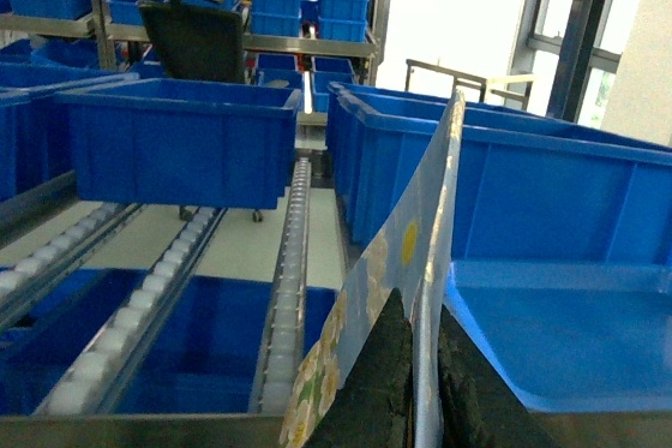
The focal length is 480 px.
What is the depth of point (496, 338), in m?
0.47
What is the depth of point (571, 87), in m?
1.02
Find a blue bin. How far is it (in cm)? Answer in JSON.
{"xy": [231, 163], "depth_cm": 72.9}
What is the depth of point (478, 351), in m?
0.08
